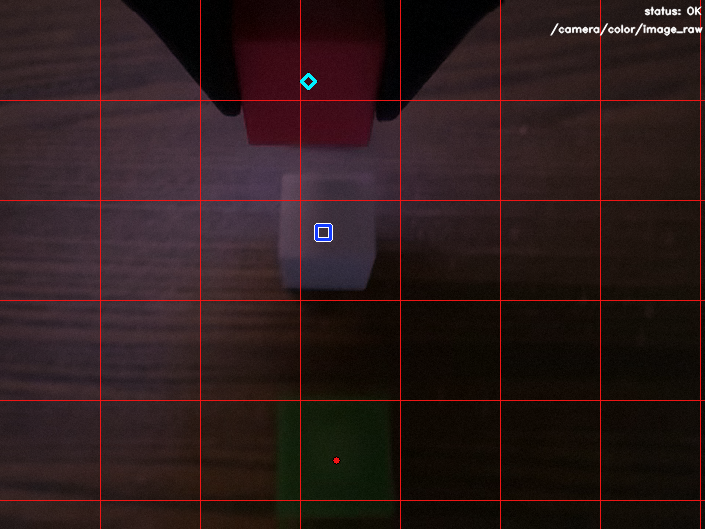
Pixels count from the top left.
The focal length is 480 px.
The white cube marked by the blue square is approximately 3 cm in width.
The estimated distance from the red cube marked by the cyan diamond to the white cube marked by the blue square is 5 cm.
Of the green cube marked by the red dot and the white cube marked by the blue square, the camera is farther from the white cube.
